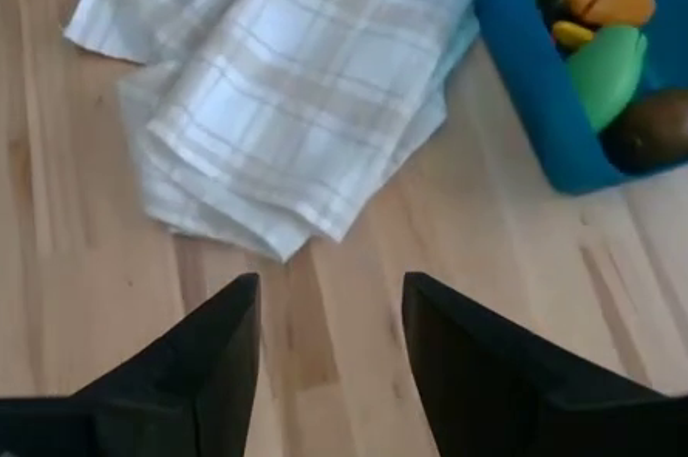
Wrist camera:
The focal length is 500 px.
From the camera's view, which way should the gripper move to reach the brown kiwi: left or right? right
Which way does the brown kiwi travel if it's shoved inward, toward the photo's middle, left or right? left
